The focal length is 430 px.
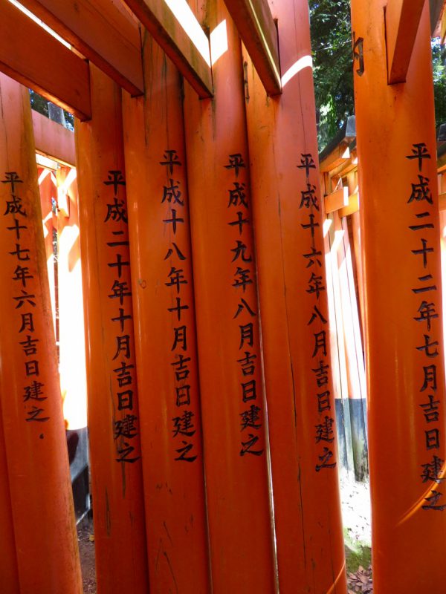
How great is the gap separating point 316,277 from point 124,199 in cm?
95

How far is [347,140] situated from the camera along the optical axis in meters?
4.41

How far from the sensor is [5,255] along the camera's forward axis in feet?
6.99

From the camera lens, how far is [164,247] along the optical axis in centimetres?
187

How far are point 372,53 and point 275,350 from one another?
129 centimetres

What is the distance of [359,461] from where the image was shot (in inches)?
249

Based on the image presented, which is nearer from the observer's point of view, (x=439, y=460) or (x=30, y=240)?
(x=439, y=460)

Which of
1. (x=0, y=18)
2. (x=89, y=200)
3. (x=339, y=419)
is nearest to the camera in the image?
(x=0, y=18)

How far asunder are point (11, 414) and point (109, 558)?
0.84 metres

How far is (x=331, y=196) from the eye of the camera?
5.55m

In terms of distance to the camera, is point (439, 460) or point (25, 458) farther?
point (25, 458)

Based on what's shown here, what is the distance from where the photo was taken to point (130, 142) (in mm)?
1912

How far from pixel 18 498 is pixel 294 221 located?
6.32 ft

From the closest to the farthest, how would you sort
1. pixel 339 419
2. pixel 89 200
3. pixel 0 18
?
1. pixel 0 18
2. pixel 89 200
3. pixel 339 419

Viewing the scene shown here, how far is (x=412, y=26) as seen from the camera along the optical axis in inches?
56.7

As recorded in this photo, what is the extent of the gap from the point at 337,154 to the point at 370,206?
3317mm

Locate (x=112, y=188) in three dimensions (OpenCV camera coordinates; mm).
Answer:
(-508, -498, 1971)

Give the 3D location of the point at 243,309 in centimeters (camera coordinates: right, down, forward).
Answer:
(9, 5, 185)

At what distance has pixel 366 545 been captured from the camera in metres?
5.02

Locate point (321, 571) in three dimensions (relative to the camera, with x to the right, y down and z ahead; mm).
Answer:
(429, 1196, 1863)

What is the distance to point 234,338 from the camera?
184cm

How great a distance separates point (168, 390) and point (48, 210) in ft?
15.6
